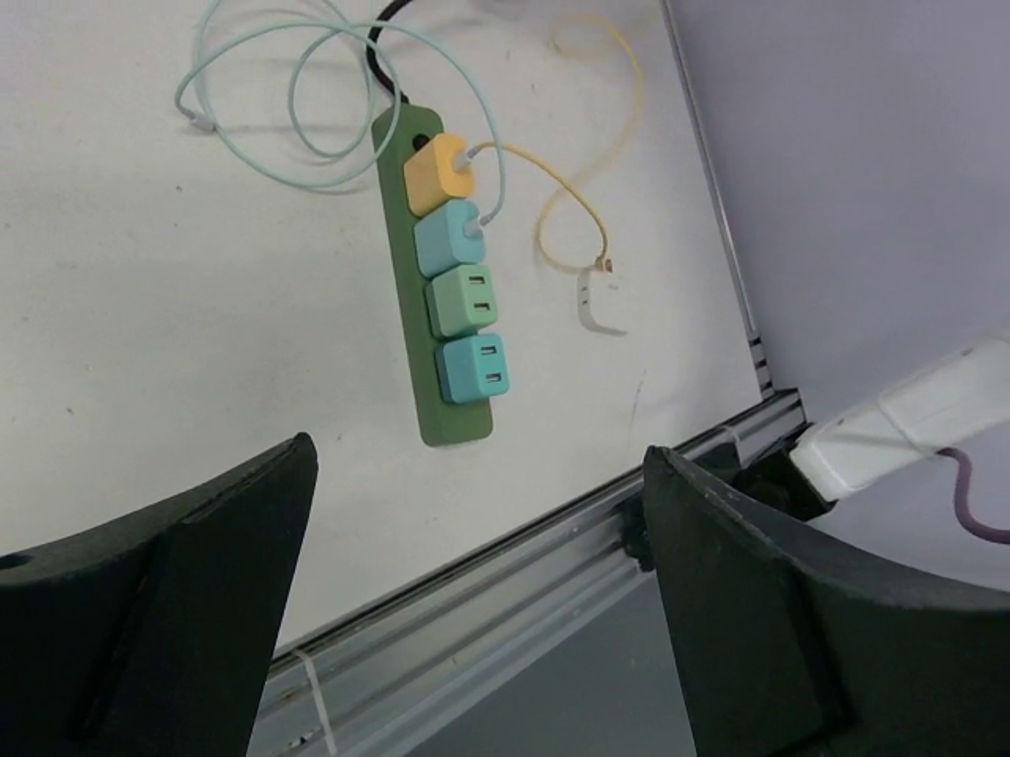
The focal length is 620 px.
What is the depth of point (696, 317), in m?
0.693
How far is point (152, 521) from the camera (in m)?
0.093
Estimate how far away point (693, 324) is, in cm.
68.7
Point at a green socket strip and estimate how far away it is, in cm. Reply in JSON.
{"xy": [447, 425], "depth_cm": 42.9}
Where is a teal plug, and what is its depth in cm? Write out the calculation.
Location: (471, 361)
Edges: (466, 338), (478, 400)
Span in the image = √((478 − 466)² + (400 − 338)²) = 63 px
Real span ≈ 4.1 cm
Distance from the camera = focal length × real span / span in the image = 620 × 4.1 / 63 = 40.3 cm
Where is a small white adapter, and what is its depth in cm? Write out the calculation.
Location: (602, 287)
Edges: (603, 270), (603, 331)
Span in the image = 331 − 270 = 61 px
Real span ≈ 5.9 cm
Distance from the camera = focal length × real span / span in the image = 620 × 5.9 / 61 = 60.0 cm
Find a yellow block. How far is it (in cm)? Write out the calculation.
Location: (433, 180)
Edges: (429, 141), (443, 202)
Span in the image = √((443 − 429)² + (202 − 141)²) = 63 px
Real span ≈ 4.1 cm
Distance from the camera = focal length × real span / span in the image = 620 × 4.1 / 63 = 40.3 cm
